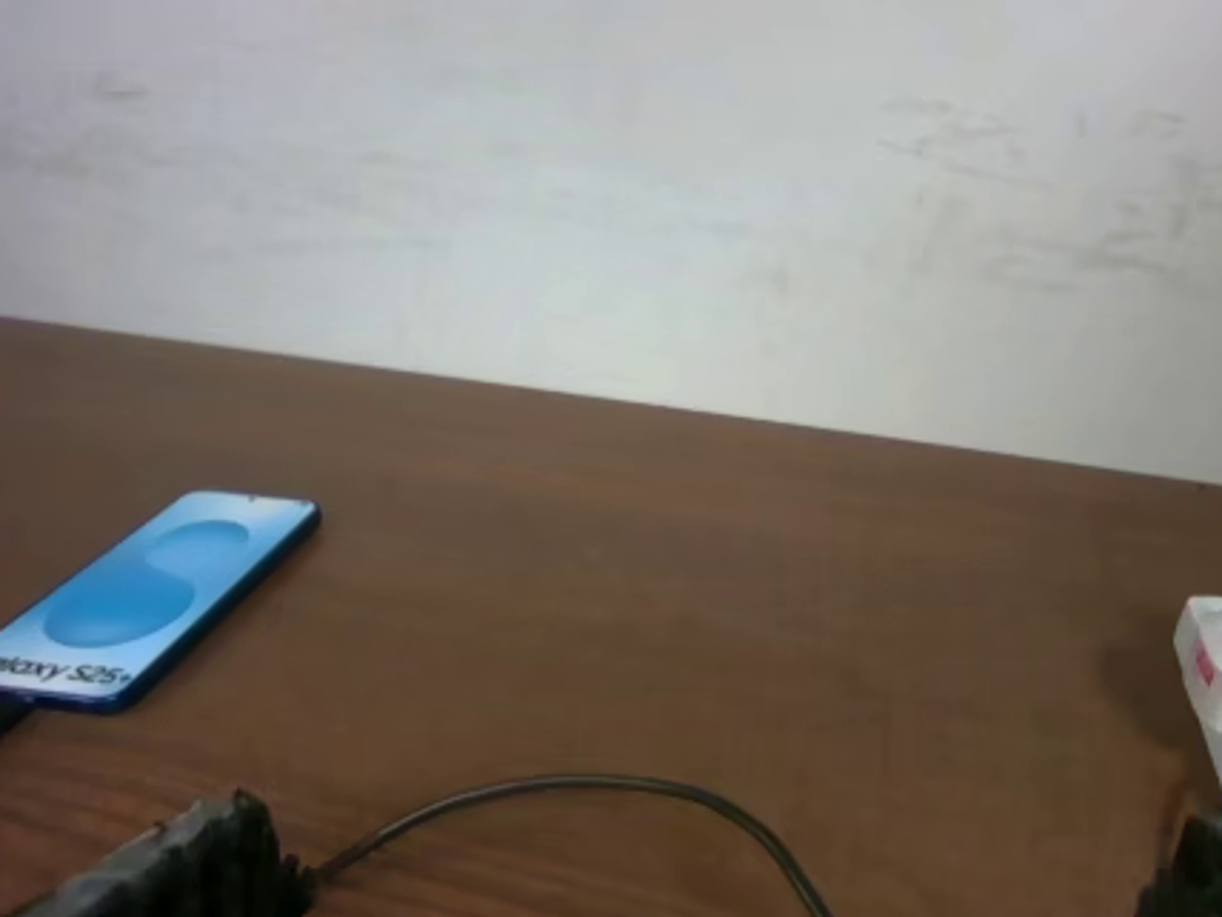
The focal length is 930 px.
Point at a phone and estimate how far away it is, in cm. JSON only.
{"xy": [75, 658], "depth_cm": 36.1}
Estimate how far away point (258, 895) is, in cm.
8.8
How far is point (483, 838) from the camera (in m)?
0.31
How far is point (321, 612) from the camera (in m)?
0.41
